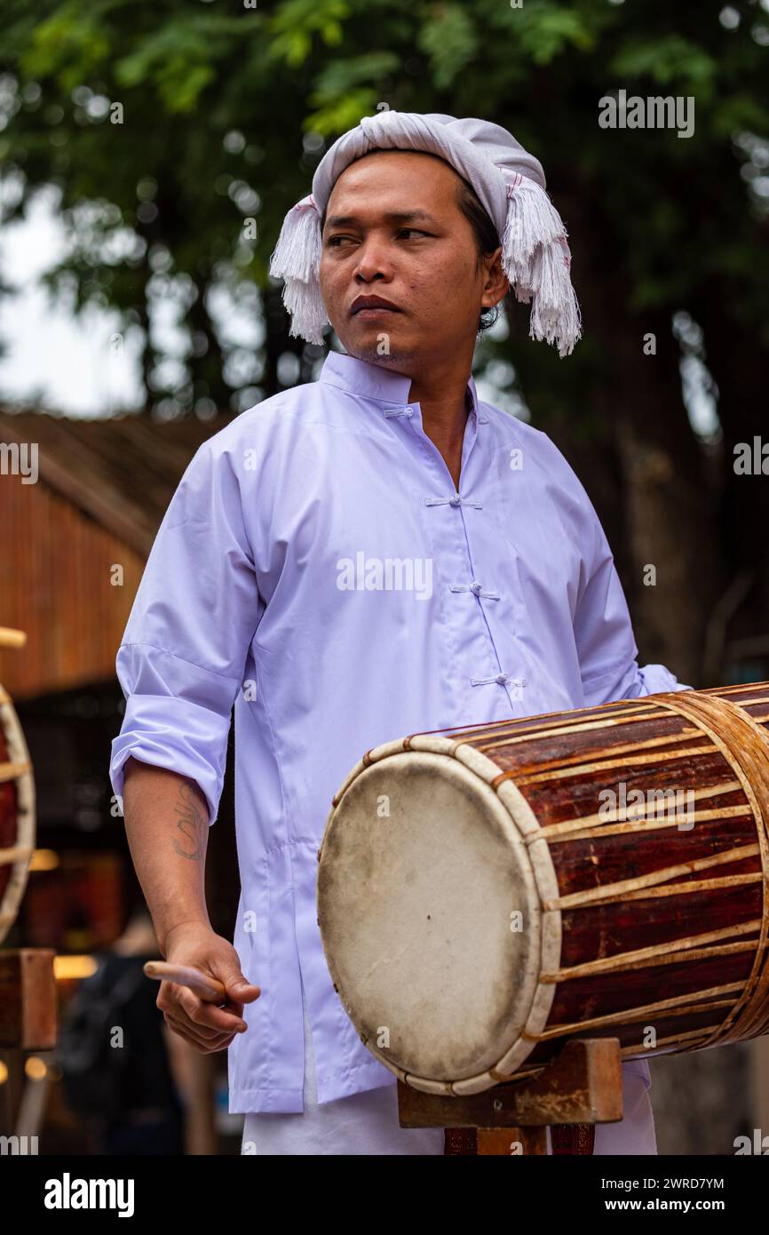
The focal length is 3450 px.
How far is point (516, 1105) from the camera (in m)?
4.016
